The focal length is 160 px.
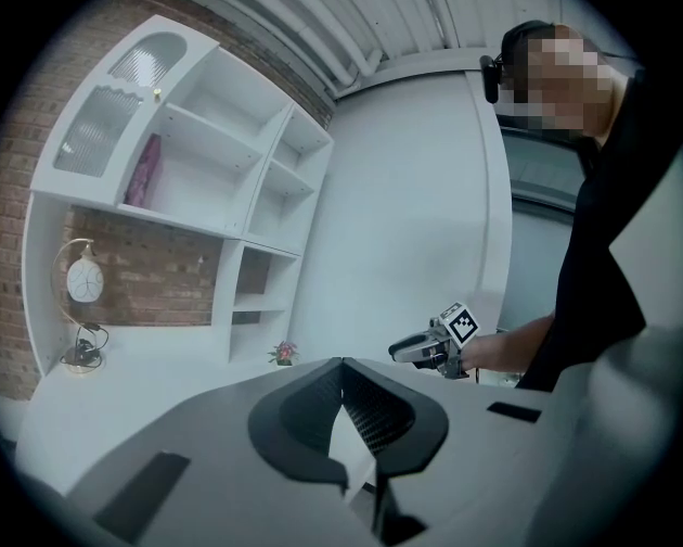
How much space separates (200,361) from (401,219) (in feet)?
3.532

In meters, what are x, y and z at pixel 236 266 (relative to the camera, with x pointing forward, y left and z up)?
(0.532, 0.378, 0.026)

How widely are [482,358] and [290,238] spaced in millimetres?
872

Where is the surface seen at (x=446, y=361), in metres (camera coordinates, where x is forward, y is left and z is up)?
(0.298, -0.230, -0.194)

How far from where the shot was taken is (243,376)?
51.9 cm

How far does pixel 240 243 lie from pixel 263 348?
1.765 feet

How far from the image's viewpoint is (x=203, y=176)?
1.696 feet

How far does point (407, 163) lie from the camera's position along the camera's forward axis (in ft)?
2.386

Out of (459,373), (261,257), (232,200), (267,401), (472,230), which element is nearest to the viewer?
(267,401)

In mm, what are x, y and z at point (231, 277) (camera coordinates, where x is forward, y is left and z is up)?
(546, 413, -14)

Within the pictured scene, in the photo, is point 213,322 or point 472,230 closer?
point 472,230

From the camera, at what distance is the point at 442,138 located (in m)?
0.629

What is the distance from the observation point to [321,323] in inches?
35.31

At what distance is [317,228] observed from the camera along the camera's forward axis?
0.998 metres

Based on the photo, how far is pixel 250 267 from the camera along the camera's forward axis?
841mm

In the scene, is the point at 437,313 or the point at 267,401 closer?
the point at 267,401

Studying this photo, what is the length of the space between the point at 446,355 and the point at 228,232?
71.6 centimetres

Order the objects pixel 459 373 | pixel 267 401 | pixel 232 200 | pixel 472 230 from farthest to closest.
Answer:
pixel 232 200 > pixel 472 230 > pixel 459 373 > pixel 267 401

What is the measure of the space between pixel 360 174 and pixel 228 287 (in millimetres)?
898

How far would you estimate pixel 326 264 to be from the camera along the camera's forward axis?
0.923m

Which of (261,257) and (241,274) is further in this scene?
(261,257)

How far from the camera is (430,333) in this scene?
1.132 ft

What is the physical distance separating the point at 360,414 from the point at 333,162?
4.130 ft
